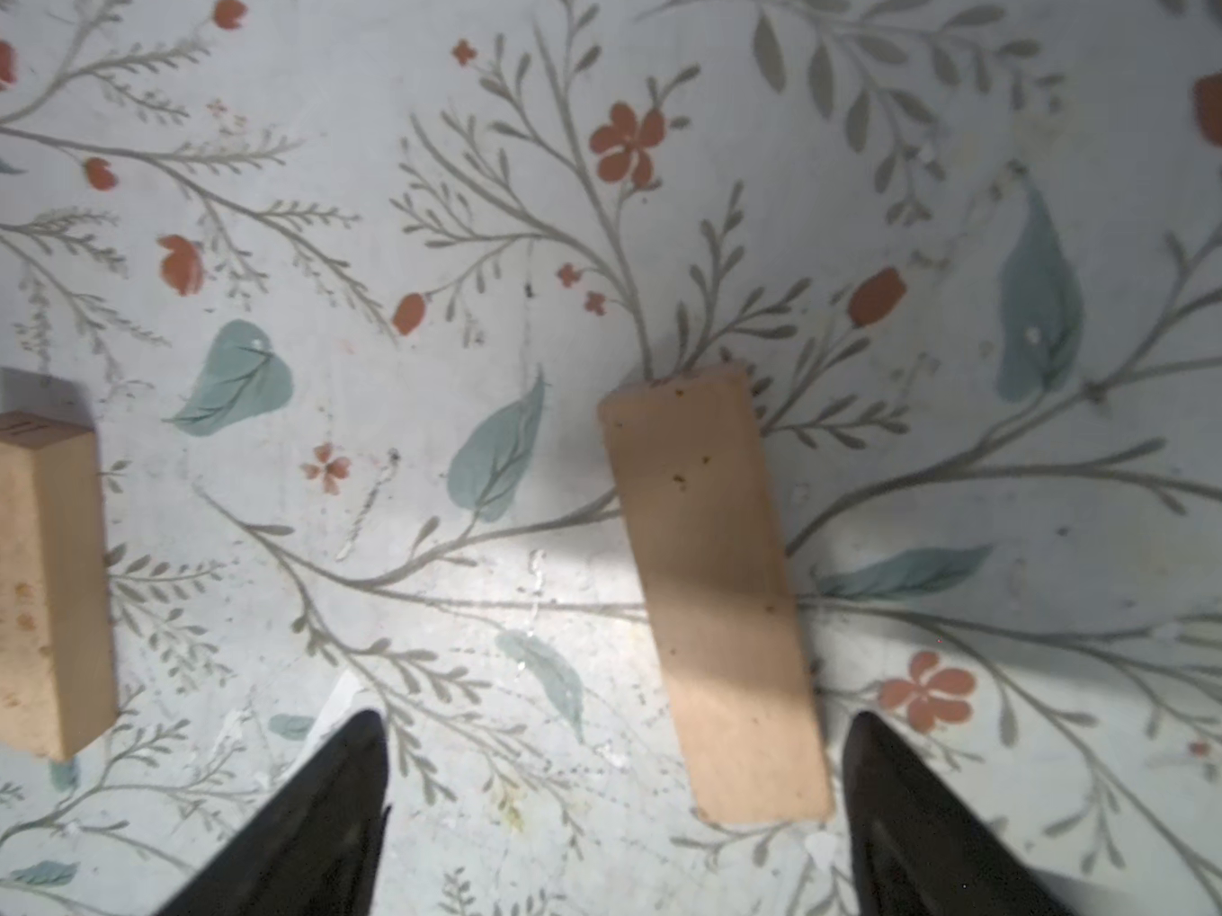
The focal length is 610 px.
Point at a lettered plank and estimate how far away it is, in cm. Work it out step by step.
Position in the image: (32, 584)
Edges: (17, 411), (48, 760)
Size in the image = sqrt((48 - 17)^2 + (760 - 411)^2) = 350 px
Real size ≈ 7.9 cm
Depth = focal length * real size / size in the image = 610 * 7.9 / 350 = 13.8 cm
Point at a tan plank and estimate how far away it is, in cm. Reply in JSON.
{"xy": [709, 584], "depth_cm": 10.2}
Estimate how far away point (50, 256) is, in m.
0.134
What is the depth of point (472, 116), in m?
0.108
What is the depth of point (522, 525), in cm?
12.2
